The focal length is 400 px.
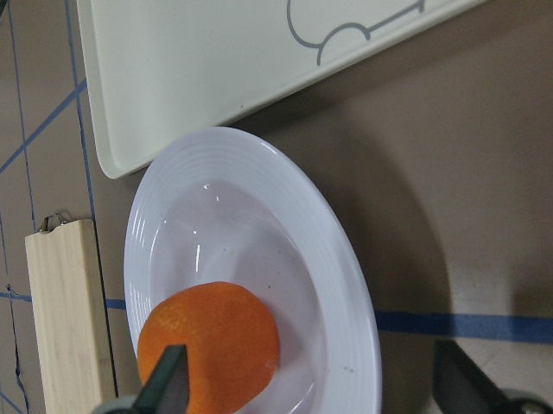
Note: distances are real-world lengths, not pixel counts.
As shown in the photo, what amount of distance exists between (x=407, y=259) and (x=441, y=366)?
52mm

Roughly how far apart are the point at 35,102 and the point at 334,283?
564 millimetres

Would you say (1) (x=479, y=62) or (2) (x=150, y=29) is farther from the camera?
(2) (x=150, y=29)

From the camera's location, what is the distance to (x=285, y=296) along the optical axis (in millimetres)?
233

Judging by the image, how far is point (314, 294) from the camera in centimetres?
21.1

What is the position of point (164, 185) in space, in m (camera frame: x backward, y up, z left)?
(-0.267, 0.014, 0.076)

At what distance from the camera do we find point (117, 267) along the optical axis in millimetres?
407

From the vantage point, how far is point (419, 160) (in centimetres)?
17.3

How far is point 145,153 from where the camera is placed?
341mm

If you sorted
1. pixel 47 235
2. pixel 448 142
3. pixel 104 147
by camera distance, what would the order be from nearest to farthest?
pixel 448 142 → pixel 104 147 → pixel 47 235

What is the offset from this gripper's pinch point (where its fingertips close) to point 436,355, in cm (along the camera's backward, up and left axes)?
(1.8, 0.5, -4.4)

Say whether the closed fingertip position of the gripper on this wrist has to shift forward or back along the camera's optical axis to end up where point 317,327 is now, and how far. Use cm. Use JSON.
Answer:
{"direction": "forward", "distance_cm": 5.2}

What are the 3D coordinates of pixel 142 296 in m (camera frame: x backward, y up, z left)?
(-0.303, -0.067, 0.102)

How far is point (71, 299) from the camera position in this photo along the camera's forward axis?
0.468 meters

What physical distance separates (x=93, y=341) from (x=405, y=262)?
37.7 cm

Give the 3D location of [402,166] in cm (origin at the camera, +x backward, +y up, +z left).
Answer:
(-17.9, 1.8, -5.5)

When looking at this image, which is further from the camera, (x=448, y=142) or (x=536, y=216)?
(x=448, y=142)

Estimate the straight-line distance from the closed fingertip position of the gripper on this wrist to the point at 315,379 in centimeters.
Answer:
6.4

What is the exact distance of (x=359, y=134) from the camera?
0.194 m

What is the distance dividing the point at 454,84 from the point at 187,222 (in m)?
0.182

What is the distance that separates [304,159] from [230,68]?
0.280ft

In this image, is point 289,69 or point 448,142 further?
point 289,69

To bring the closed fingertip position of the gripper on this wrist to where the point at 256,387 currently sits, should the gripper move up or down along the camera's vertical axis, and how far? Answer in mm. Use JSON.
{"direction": "down", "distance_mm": 38}

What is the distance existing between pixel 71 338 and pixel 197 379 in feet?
1.194

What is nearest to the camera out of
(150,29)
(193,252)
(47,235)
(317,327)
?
(317,327)

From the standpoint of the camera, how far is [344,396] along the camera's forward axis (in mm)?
174

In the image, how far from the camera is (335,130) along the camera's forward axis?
203 mm
